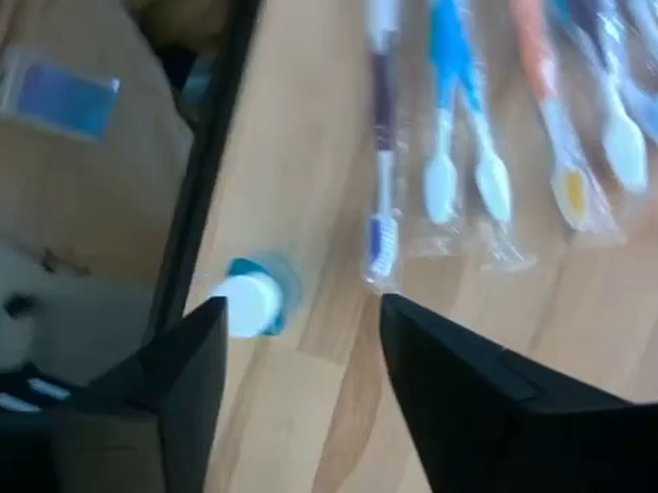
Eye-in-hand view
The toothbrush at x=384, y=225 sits 125 mm from the gripper's fingertips.
